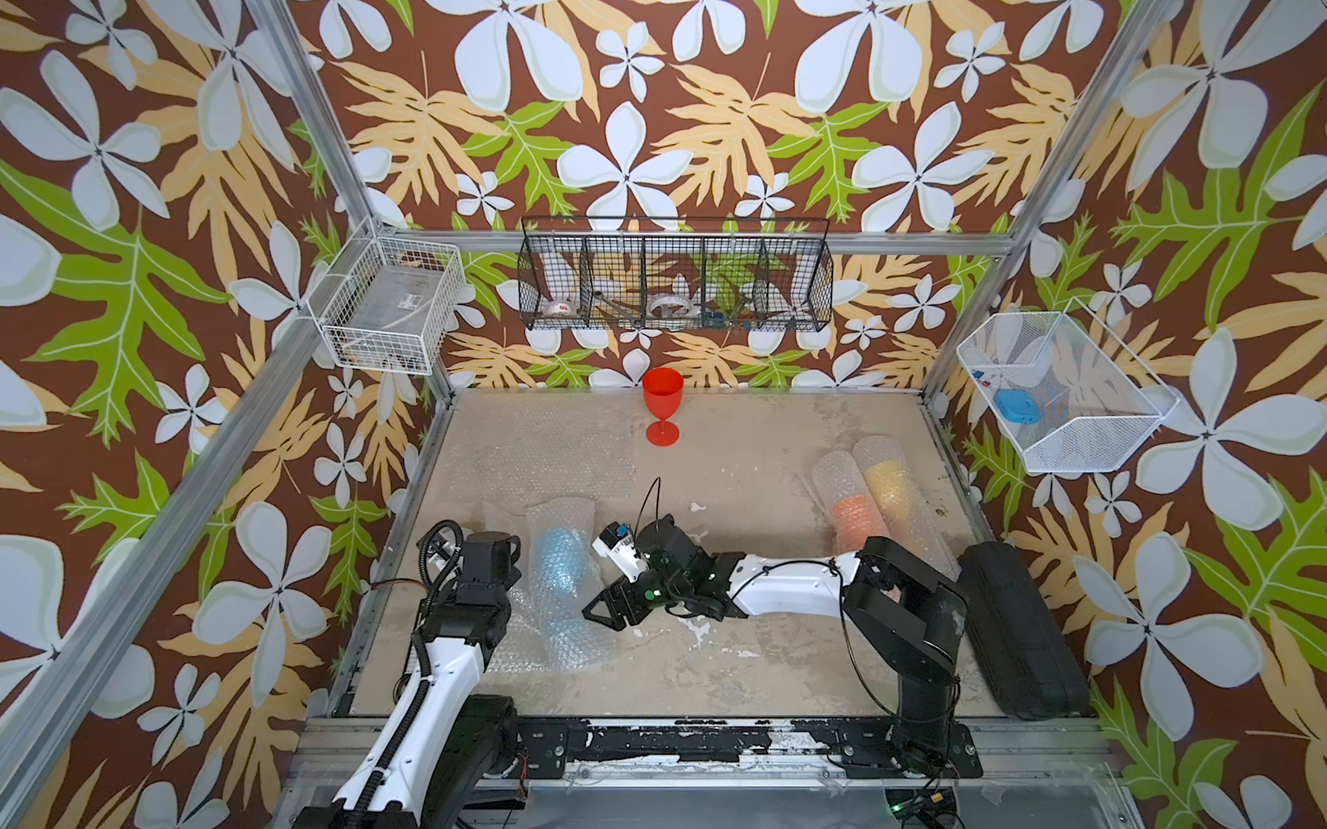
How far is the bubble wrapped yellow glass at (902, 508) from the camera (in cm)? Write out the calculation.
Real size: about 9.5 cm
Edges: (878, 519), (925, 496)
Apparent size = sqrt((925 - 878)^2 + (519 - 496)^2) = 52 px
Focal length: about 510 px
Depth = focal length * real size / apparent size = 510 * 9.5 / 52 = 93.2 cm
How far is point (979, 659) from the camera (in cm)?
82.3
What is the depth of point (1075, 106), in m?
0.794
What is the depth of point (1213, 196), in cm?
61.4
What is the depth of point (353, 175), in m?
0.853
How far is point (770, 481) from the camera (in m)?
1.073
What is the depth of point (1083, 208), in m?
0.816
